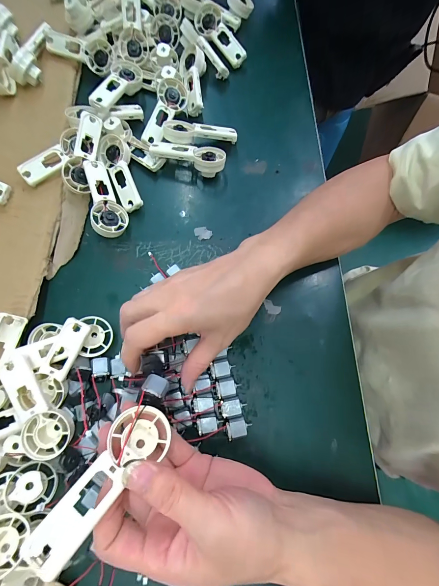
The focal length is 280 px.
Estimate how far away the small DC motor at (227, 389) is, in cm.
29.5
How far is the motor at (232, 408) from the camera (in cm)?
28.9
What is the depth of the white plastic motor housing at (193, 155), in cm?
35.3
